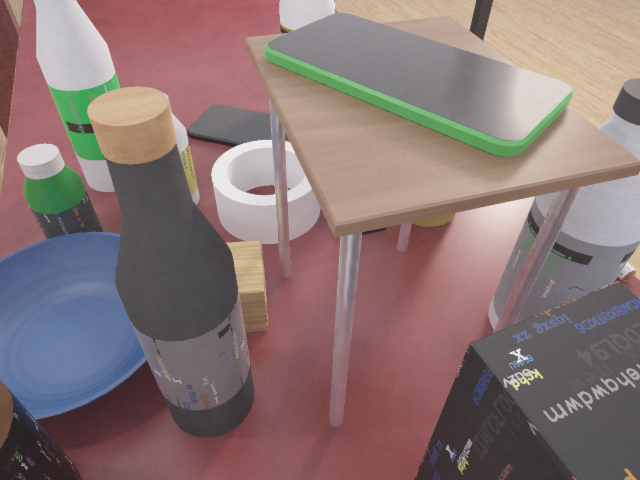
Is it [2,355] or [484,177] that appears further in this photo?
[2,355]

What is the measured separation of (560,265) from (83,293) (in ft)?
1.21

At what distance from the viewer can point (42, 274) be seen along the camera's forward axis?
0.40m

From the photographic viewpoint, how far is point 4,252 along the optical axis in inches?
17.64

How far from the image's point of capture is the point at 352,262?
0.22 meters

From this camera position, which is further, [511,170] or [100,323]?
[100,323]

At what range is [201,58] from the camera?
2.440 feet

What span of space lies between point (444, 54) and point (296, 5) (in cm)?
31.2

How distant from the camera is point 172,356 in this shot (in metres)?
0.26

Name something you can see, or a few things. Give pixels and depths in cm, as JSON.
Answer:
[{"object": "phone", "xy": [425, 81], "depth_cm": 24.3}]

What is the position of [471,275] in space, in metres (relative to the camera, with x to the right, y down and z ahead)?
(0.136, 0.032, 0.436)

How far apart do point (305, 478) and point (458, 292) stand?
7.92 inches

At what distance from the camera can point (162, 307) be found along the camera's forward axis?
0.23 metres

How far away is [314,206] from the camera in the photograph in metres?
0.47

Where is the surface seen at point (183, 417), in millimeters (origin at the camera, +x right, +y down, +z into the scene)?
(-87, 114, 312)

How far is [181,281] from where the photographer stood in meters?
0.23

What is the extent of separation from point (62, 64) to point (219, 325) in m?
0.30

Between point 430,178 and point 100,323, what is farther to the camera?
point 100,323
